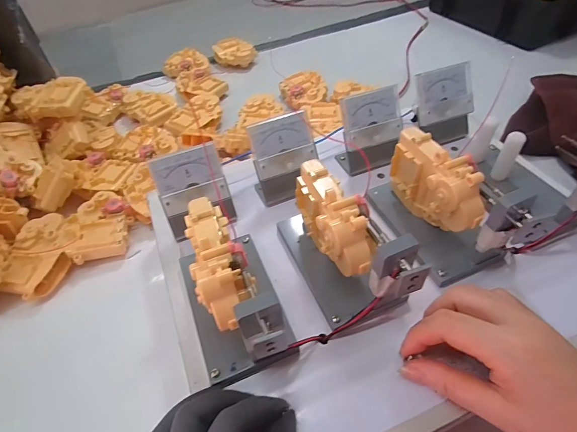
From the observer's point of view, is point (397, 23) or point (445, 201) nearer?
point (445, 201)

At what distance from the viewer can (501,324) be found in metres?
0.223

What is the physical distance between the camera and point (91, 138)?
533mm

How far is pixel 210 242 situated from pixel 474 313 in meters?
0.184

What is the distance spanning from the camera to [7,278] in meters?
0.382

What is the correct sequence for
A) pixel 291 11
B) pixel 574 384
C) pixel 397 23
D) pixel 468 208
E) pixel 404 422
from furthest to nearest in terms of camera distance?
pixel 291 11 → pixel 397 23 → pixel 468 208 → pixel 404 422 → pixel 574 384

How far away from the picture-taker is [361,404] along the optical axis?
0.249 metres

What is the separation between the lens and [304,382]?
258 millimetres

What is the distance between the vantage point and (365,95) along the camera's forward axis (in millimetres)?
373

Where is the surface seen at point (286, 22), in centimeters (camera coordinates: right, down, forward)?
(-0.6, -49.7, 91.5)

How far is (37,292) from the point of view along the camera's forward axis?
0.384 meters

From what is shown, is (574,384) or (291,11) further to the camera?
(291,11)

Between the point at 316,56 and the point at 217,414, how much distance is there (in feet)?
2.186

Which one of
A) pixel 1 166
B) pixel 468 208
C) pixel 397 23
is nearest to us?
pixel 468 208

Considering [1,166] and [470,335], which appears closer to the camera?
[470,335]

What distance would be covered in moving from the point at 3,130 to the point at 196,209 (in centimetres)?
39.5

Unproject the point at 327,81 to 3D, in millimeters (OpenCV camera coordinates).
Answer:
(79, -276, 729)

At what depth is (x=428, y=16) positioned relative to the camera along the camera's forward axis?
83.8cm

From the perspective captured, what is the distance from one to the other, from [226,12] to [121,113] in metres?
0.508

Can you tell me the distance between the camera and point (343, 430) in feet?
0.787

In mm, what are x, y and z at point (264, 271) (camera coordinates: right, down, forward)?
(-22, 50, 321)

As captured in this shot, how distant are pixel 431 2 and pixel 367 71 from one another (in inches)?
12.25

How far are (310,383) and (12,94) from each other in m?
0.547
